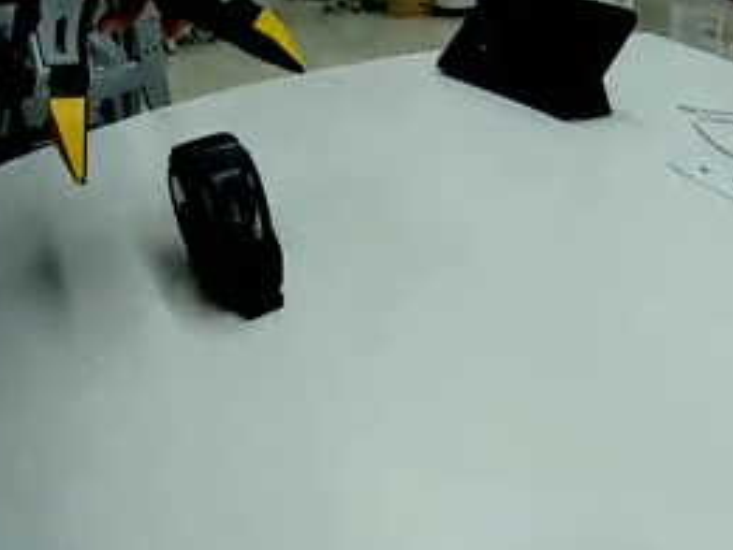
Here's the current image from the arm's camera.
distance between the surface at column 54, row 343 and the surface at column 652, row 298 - 14.5 inches
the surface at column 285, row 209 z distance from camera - 17.5 inches
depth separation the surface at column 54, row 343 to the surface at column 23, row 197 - 7.0 inches
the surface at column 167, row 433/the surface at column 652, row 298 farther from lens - The surface at column 652, row 298
